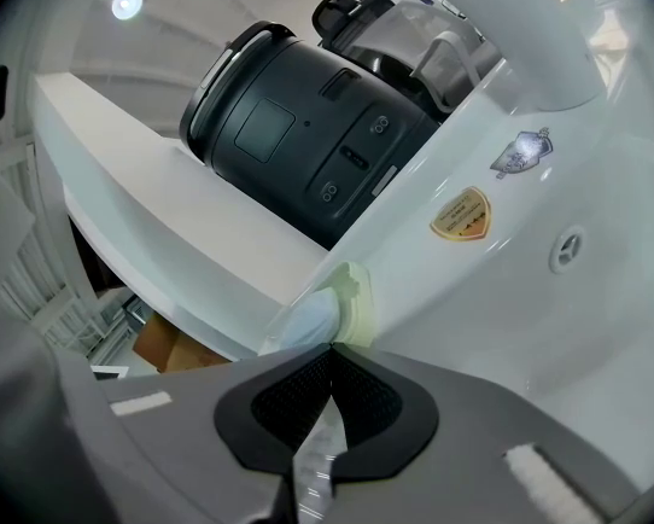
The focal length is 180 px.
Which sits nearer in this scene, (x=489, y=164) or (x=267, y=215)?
(x=489, y=164)

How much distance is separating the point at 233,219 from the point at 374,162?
368 millimetres

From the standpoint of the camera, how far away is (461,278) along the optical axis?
0.249 ft

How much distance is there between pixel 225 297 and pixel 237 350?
3.025 feet

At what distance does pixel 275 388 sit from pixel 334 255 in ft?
0.451

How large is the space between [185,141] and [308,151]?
1.193 feet

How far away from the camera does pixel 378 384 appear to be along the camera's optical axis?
0.069 metres

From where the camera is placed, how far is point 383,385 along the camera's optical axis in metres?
0.066

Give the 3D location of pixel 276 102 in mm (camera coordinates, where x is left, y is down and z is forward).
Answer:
(136, -416, 377)

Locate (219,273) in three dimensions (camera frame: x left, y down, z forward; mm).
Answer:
(175, 19, 274)

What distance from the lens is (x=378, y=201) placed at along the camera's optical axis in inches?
6.02

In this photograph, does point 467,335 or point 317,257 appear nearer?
point 467,335

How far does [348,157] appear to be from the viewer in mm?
427

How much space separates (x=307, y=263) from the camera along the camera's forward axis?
1.312ft

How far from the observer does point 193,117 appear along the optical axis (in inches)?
13.70

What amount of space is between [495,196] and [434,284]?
0.060m

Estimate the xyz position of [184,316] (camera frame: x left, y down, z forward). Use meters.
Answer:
(0.857, 0.331, 0.923)

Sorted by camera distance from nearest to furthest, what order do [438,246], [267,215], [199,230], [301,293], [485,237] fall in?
[485,237]
[438,246]
[301,293]
[199,230]
[267,215]

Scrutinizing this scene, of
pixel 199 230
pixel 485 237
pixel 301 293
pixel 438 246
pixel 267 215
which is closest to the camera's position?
pixel 485 237

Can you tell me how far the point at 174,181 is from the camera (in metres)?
0.305

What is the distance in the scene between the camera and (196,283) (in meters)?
0.295

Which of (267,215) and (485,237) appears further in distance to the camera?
(267,215)

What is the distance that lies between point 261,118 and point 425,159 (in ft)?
1.566
